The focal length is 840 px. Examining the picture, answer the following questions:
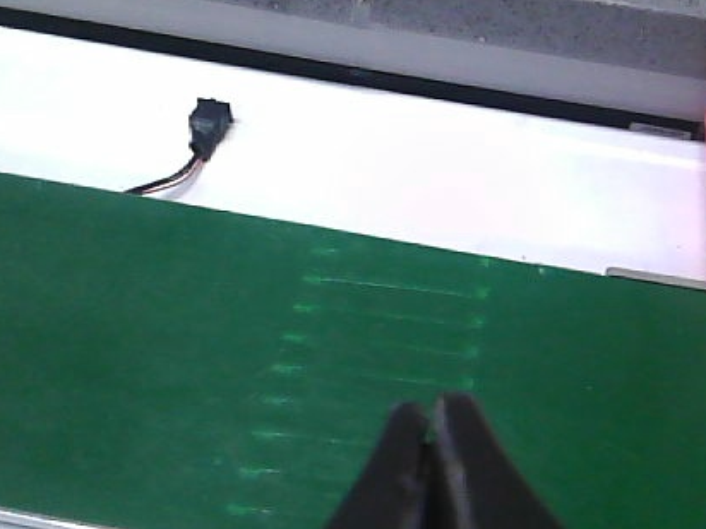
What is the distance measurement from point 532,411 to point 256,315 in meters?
0.119

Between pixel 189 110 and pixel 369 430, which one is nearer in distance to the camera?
pixel 369 430

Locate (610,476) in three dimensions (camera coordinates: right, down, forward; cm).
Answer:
(9.6, 7.9, 31.1)

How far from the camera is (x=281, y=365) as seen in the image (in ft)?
1.120

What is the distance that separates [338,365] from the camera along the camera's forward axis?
13.42 inches

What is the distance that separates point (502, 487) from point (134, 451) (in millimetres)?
256

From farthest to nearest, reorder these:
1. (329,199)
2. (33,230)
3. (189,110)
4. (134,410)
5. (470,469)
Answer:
(189,110) > (329,199) > (33,230) > (134,410) > (470,469)

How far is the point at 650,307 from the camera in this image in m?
0.355

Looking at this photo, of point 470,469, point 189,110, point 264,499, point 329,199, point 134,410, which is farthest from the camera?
point 189,110

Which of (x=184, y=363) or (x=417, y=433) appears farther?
(x=184, y=363)

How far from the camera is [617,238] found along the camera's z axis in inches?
18.39

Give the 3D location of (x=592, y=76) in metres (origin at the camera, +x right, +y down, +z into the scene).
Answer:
(0.145, -0.114, 0.499)

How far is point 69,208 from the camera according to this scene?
390 millimetres

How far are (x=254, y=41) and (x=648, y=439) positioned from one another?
0.357m

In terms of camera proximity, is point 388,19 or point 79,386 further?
point 388,19

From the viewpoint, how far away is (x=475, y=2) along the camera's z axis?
46.6 cm

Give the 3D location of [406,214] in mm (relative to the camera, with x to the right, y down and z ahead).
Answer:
(31, -28, 480)

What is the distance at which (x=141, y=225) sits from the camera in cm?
38.4

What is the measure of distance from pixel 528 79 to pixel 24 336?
0.324 m

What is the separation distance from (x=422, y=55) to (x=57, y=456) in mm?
320

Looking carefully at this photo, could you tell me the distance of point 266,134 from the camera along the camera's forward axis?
52.0 cm

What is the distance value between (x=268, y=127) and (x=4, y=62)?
18.0 cm

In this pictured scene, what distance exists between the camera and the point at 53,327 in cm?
35.3
